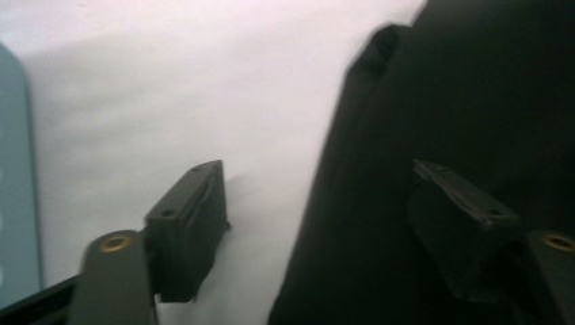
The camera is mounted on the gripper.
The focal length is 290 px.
- Tell me the distance from the viewpoint to point (537, 29).
- 134mm
- Which is at less depth: point (256, 197) or point (183, 39)?
- point (256, 197)
- Estimate depth: point (294, 156).
- 112mm
- what is distance of point (259, 297) to the camera
- 93mm
- Next: point (258, 73) or point (377, 192), which is closer to the camera?
- point (377, 192)
- Please determine how far apart point (537, 29) and point (377, 192) are.
- 119mm
- Distance of point (256, 197) relative to point (294, 156)?
- 21mm
